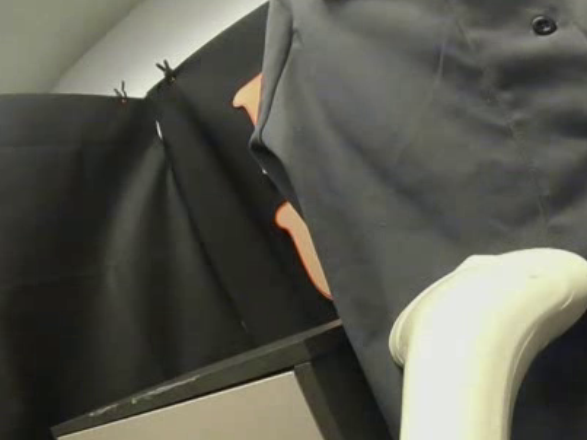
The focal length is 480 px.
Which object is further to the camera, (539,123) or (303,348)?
(303,348)

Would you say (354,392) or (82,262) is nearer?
(354,392)

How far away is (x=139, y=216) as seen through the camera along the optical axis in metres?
1.338

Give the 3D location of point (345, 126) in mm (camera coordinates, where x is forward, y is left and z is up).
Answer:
(334, -33, 77)

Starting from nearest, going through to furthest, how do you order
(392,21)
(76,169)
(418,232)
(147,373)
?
(418,232)
(392,21)
(147,373)
(76,169)

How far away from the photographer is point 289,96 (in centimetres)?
36.9

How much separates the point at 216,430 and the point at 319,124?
1.014 feet

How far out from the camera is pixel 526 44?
25.2 cm

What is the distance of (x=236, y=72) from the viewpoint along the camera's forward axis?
4.520 ft

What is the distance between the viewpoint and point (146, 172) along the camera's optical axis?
1437 millimetres

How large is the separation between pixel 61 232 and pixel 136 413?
2.657 ft

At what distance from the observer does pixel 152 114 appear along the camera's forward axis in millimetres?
1575

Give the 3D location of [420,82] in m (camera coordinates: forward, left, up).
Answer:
(0.301, -0.075, 0.108)

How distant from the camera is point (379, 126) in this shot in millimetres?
315

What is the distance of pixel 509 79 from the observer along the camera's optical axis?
0.259m

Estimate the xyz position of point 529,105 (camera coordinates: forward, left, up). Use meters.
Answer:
(0.249, -0.128, 0.084)

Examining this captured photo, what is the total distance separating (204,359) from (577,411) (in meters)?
1.123

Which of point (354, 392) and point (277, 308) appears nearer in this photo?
point (354, 392)

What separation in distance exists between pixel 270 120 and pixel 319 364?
0.701 ft

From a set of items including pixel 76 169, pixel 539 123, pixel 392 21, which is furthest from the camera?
pixel 76 169

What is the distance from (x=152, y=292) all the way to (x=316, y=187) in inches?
40.41

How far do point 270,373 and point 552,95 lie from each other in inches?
11.60

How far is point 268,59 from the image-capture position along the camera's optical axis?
40.2cm
